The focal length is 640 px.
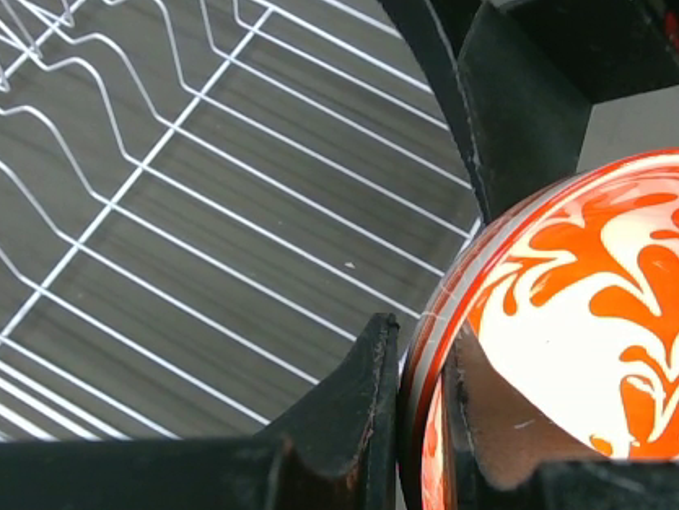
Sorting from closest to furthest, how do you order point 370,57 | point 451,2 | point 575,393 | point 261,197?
point 575,393 < point 451,2 < point 261,197 < point 370,57

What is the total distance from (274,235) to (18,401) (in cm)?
16.5

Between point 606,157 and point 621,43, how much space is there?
0.828 ft

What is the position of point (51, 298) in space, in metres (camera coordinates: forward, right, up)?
(0.384, -0.163, -0.025)

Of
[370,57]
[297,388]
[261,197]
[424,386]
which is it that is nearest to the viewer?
[424,386]

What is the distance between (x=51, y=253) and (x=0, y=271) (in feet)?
0.09

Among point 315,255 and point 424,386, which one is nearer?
point 424,386

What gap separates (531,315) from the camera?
0.490ft

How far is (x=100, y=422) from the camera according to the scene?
36.1cm

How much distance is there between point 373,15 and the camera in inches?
18.02

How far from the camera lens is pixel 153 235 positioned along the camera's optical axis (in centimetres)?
39.9

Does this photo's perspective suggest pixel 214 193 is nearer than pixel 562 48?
No

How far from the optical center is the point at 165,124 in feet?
1.39

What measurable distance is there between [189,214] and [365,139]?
12.2 cm

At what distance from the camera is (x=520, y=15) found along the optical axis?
0.630ft

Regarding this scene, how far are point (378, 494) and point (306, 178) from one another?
0.34 metres

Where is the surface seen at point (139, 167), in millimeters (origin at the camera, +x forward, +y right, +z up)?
(413, -123, 55)

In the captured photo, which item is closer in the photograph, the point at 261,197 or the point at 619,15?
the point at 619,15

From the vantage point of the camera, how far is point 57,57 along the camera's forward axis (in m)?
0.44

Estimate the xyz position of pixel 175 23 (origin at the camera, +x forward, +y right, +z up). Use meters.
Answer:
(0.452, -0.112, 0.160)

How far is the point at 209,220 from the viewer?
0.40 m

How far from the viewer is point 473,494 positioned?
0.197 feet

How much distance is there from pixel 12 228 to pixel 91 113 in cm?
8.7
